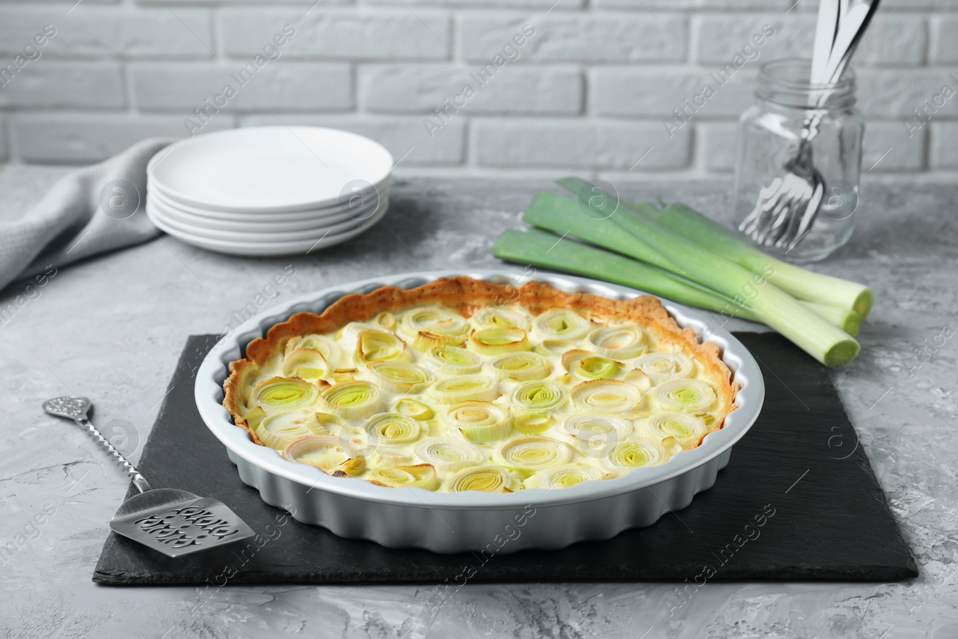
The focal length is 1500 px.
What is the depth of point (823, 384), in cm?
87.1
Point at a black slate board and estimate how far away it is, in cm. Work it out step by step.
Pixel: (679, 546)
Opposite edges: (105, 523), (881, 494)
Apparent size = sqrt((881 - 105)^2 + (523 - 494)^2) = 777 px
True size: about 38.1 cm
Depth = focal length * true size / apparent size = 1500 * 38.1 / 777 = 73.6 cm
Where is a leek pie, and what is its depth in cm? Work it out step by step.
Pixel: (480, 388)
Opposite edges: (223, 388), (733, 384)
Apparent size = sqrt((733 - 223)^2 + (388 - 384)^2) = 510 px
True size: about 27.7 cm
Depth = focal length * true size / apparent size = 1500 * 27.7 / 510 = 81.5 cm
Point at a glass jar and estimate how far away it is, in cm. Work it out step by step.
Pixel: (795, 160)
Opposite edges: (793, 262), (803, 60)
Apparent size = sqrt((803 - 793)^2 + (262 - 60)^2) = 202 px
True size: about 13.7 cm
Depth = focal length * true size / apparent size = 1500 * 13.7 / 202 = 101.7 cm
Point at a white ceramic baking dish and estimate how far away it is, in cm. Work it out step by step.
Pixel: (475, 508)
Opposite edges: (226, 447), (728, 458)
Apparent size = sqrt((728 - 226)^2 + (458 - 447)^2) = 502 px
True size: about 23.9 cm
Depth = focal length * true size / apparent size = 1500 * 23.9 / 502 = 71.4 cm
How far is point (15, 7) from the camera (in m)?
1.262
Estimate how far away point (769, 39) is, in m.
1.231
